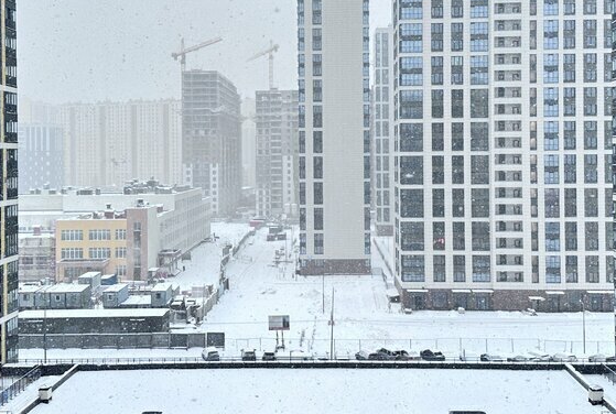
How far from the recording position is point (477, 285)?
78553mm

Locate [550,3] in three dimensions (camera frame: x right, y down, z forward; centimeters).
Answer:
(2601, -2181, 7807)

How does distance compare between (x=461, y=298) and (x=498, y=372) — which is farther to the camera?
(x=461, y=298)

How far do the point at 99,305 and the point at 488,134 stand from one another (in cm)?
4492

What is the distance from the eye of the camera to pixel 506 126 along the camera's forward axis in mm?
78304

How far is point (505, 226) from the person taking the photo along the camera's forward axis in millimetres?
78251

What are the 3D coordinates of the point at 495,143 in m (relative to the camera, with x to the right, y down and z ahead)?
(20.13, -6.82, 78.46)

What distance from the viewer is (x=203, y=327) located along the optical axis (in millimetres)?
67646

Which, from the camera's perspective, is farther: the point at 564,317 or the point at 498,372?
the point at 564,317

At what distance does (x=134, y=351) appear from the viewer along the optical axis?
5874 cm

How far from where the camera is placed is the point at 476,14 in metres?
79.2

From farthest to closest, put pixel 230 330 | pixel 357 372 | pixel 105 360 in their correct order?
pixel 230 330
pixel 105 360
pixel 357 372

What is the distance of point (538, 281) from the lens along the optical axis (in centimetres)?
7730

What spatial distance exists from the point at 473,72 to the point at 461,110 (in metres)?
4.37

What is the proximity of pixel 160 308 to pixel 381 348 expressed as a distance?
62.4 ft

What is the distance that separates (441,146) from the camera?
7959cm

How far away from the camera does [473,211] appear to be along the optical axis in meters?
79.1

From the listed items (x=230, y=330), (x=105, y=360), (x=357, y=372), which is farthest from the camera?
(x=230, y=330)

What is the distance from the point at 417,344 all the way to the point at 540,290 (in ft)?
67.6

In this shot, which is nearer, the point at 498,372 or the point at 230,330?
the point at 498,372

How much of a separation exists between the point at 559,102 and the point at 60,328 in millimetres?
54645

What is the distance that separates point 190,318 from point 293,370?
87.5 ft

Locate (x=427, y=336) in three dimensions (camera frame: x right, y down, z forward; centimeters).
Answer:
(1085, 1178, 6686)
